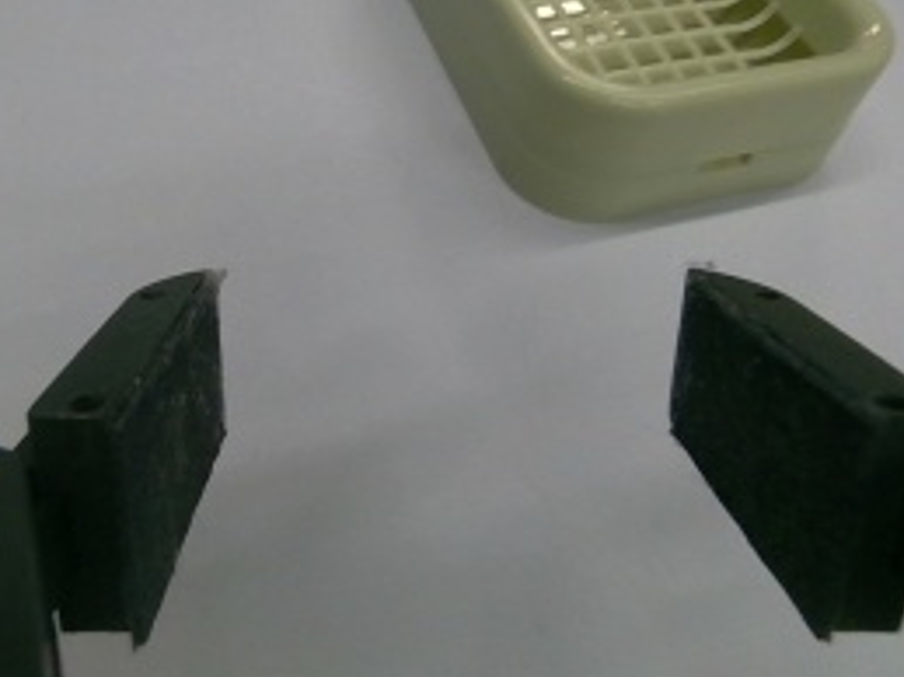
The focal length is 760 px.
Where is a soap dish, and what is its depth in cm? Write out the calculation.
Position in the image: (664, 43)
Edges: (431, 40), (891, 40)
Apparent size = 891 - 431 = 460 px
True size ≈ 10.2 cm
Distance = focal length * true size / apparent size = 760 * 10.2 / 460 = 16.9 cm
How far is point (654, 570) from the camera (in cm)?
12.5
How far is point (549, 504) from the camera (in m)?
0.131
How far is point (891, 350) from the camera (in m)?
0.154
